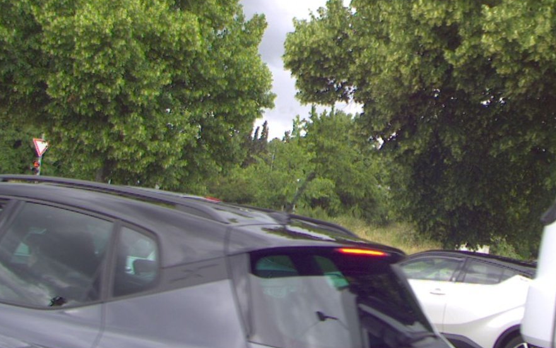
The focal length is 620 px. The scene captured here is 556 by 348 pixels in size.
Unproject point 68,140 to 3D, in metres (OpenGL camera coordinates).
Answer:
(-5.74, 0.85, -18.07)

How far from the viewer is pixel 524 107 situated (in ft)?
30.5

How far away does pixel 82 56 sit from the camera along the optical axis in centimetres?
1630

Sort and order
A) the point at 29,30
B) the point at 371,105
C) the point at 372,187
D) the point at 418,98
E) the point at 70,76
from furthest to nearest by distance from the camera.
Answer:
the point at 372,187 > the point at 29,30 > the point at 70,76 > the point at 371,105 > the point at 418,98

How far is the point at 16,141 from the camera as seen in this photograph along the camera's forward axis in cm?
7067

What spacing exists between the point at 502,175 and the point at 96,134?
11.0 metres

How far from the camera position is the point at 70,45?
55.6 feet

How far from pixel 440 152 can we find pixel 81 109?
9.71m

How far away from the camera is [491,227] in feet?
44.2

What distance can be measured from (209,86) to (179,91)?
937mm

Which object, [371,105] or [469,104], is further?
[371,105]

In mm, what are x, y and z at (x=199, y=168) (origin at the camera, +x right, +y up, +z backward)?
(-2542, 145, -21017)

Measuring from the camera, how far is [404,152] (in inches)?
436

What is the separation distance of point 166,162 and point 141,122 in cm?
122

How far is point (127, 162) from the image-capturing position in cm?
1763

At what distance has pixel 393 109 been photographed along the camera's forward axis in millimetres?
10444

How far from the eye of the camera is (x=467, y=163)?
483 inches

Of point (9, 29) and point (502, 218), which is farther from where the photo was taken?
point (9, 29)

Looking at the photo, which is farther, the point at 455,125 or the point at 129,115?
the point at 129,115

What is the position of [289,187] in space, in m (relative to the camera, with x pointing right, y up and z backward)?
(0.56, -0.59, -27.46)

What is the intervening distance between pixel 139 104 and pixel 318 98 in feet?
24.4

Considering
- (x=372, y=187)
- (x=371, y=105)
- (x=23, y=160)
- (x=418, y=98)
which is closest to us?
(x=418, y=98)

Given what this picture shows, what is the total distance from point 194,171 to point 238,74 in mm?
3229
